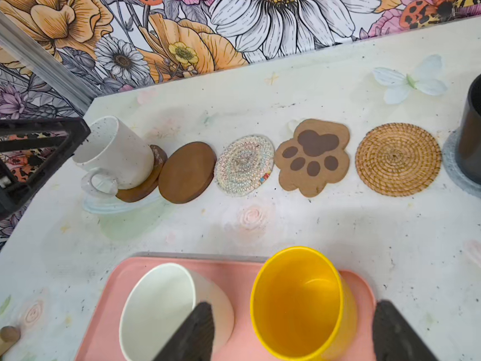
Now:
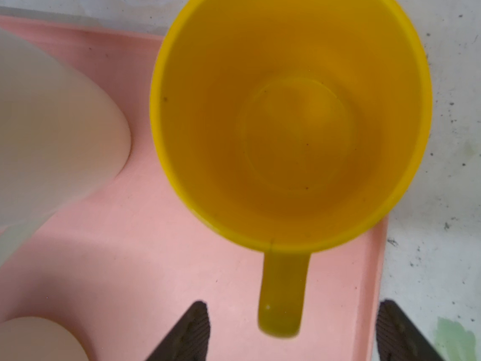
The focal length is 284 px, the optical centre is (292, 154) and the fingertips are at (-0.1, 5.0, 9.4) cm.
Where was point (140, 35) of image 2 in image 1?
[242, 262]
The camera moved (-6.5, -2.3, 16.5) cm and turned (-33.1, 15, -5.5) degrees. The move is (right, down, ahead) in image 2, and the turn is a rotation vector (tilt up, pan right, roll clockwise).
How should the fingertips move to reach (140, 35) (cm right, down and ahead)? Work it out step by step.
In image 1: (242, 262)
Lens distortion: small, but non-square pixels can throw off triangulation
Depth ≈ 17.5 cm
Right of the camera ≈ -9.4 cm
Down from the camera ≈ -6.9 cm
From the fingertips = (right, down, depth) - fingertips = (-9.4, -6.9, 17.5) - (-0.1, 5.0, 9.4) = (-9.3, -11.9, 8.1) cm
If I closed now, would that point be between the fingertips? no
